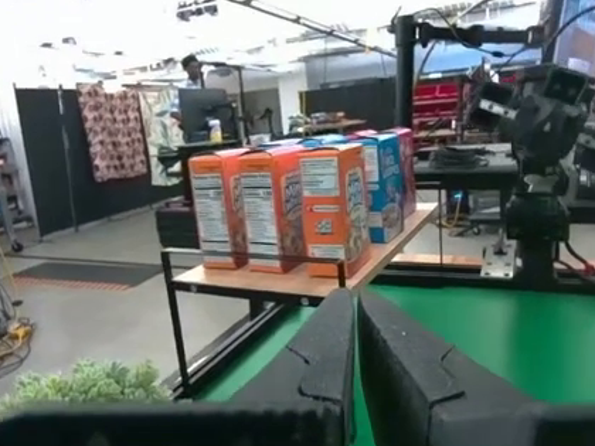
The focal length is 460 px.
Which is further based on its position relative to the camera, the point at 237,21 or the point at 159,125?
the point at 159,125

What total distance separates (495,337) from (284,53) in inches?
198.06

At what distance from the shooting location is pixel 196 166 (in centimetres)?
48.0

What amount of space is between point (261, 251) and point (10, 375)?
241.0cm

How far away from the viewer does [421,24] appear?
1.190 m

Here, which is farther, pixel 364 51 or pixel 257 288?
pixel 364 51

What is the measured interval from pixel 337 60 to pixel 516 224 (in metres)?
4.796

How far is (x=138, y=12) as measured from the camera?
5222 millimetres

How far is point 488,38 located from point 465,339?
1001mm

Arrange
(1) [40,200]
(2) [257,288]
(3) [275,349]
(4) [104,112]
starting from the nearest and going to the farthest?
(2) [257,288] → (3) [275,349] → (1) [40,200] → (4) [104,112]

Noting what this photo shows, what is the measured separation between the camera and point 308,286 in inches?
16.78

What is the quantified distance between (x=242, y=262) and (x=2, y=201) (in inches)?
200.20

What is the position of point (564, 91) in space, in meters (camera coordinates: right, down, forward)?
(0.343, -0.169, 0.575)

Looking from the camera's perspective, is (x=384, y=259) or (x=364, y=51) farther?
(x=364, y=51)

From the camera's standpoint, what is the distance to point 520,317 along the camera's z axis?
63.2cm

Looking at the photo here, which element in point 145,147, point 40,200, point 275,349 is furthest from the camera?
point 145,147

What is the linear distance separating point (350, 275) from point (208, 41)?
17.532 feet

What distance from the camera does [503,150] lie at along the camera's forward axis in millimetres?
1348

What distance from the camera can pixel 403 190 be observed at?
636mm

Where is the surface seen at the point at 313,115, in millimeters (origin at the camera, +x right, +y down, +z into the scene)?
(189, -1211, 5184)

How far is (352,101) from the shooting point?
5.075m

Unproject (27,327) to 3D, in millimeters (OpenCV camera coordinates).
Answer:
(-1628, 634, 2801)

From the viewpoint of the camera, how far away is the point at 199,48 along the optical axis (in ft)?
17.367
